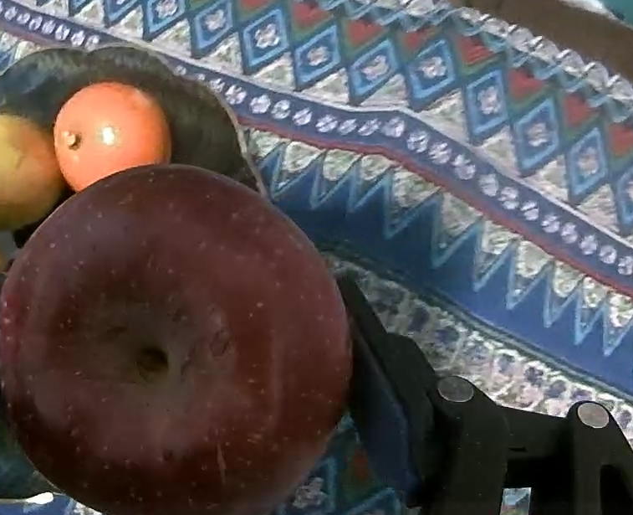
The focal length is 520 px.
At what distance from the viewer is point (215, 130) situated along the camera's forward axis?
0.747ft

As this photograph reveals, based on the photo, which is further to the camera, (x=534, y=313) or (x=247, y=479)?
(x=534, y=313)

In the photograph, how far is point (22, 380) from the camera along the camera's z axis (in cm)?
7.7

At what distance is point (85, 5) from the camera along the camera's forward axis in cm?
29.7

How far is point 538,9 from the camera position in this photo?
1.257ft

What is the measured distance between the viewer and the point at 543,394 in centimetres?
23.6

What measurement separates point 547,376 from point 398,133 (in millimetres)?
143

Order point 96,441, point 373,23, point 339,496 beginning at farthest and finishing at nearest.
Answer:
1. point 373,23
2. point 339,496
3. point 96,441

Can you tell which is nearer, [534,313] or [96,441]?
[96,441]

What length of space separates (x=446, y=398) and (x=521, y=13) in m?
0.420

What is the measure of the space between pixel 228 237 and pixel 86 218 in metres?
0.025

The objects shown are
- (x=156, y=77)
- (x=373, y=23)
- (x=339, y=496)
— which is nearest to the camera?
(x=339, y=496)

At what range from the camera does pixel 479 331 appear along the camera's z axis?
0.776 ft

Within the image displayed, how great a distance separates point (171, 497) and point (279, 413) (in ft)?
0.074

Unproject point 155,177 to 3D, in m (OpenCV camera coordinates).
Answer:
(-0.027, -0.013, 0.084)

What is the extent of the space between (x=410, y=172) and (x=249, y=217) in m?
0.170

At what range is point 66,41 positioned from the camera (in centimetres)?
29.9

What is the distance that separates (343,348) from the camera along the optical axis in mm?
88

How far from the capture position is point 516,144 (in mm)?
255

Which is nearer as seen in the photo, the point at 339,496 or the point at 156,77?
the point at 339,496

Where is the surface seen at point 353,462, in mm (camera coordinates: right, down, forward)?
(20, 89, 214)

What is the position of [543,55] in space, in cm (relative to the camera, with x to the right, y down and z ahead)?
(13.6, -10.3, 25.9)
